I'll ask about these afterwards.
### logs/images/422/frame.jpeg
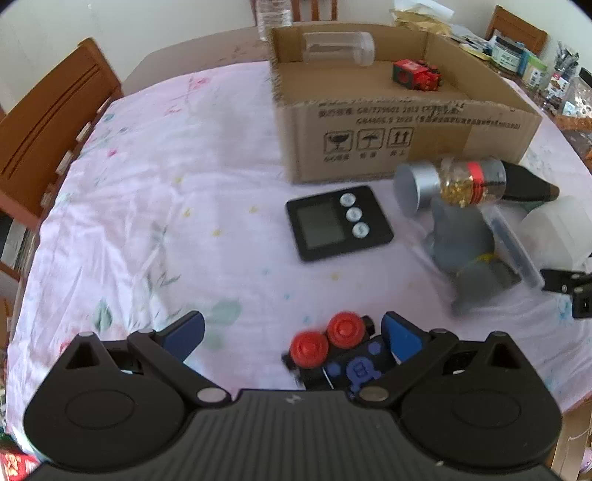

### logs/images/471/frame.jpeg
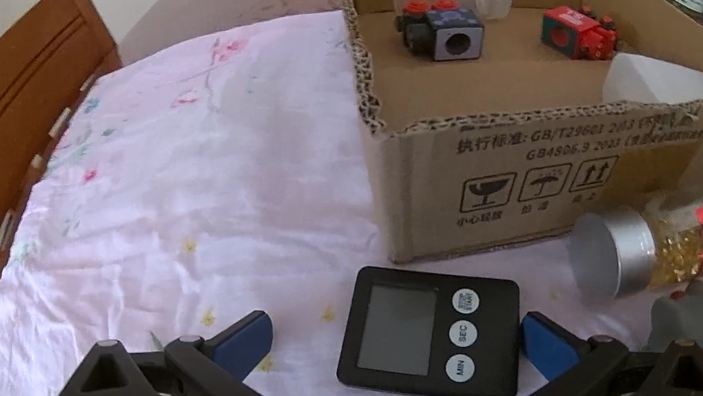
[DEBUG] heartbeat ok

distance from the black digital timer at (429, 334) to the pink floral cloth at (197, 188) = 14.7 cm
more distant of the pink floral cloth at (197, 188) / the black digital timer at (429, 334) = The pink floral cloth
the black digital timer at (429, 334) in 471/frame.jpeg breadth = 6.7 cm
